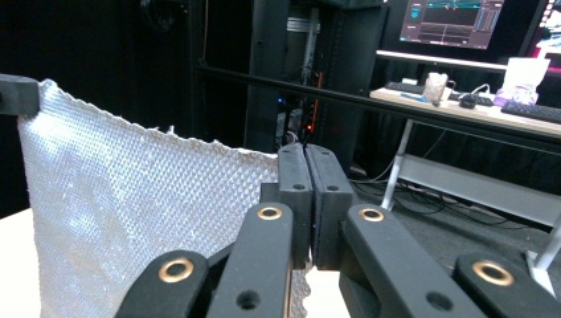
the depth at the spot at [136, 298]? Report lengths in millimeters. 49 millimeters.
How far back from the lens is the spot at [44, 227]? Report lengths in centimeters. 20.2 centimeters.
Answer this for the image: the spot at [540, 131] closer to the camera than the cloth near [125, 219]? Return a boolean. False
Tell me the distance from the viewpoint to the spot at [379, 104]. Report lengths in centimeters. 100.0 centimeters.
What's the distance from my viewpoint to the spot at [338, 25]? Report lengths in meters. 1.655 meters.
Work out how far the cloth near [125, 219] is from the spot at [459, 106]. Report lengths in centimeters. 121.3 centimeters.
